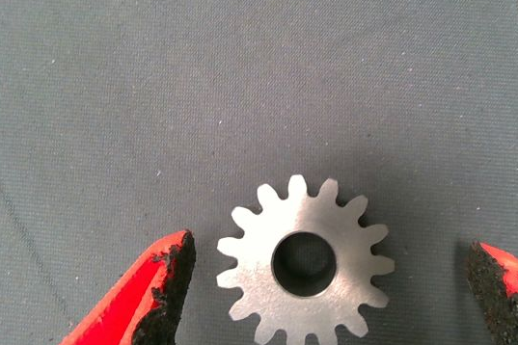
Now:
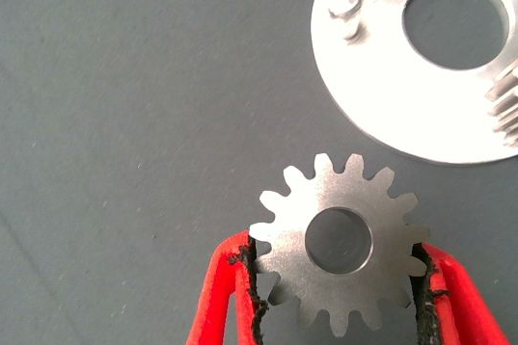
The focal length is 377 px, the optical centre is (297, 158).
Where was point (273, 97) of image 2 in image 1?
[430, 54]
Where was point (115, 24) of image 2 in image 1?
out of view
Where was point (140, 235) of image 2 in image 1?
[196, 238]
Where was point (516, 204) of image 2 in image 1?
out of view
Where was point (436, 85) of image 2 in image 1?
out of view
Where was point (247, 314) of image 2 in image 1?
on the gripper
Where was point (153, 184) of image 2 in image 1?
[225, 161]
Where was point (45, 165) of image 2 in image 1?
[52, 103]
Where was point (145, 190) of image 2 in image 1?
[210, 168]
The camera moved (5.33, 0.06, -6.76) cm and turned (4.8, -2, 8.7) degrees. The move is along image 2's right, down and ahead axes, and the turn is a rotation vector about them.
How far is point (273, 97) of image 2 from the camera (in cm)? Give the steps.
In image 1: (430, 54)
Lens distortion: small
Corrected for the turn = (430, 54) rotated by (-4.8, 2, -8.7) degrees = (427, 67)
Shift in x = 427 - 273 = 154 px
Pixels from centre = 427 - 297 = 130 px
Depth = (focal length × move right - pixels from centre × move ahead) / shift = (377 × 5.33 - 130 × (-6.76)) / 154 = (2009.41 - (-878.8)) / 154 = 2888.21 / 154 = 18.8 cm
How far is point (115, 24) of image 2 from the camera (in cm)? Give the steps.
In image 1: out of view, so can't triangulate
Depth ≈ 20.3 cm
